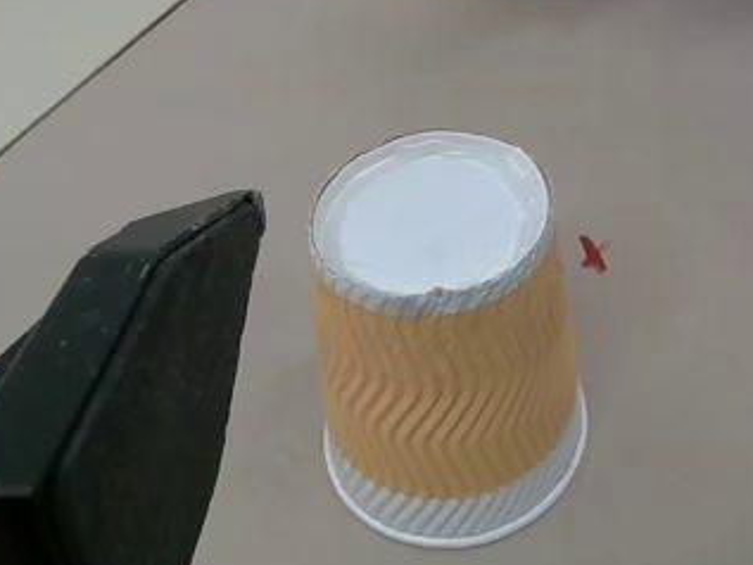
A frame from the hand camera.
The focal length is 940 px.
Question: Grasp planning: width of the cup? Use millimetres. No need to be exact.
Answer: ~57 mm

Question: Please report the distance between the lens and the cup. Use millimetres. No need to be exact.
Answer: ~186 mm

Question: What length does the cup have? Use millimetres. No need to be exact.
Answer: ~101 mm

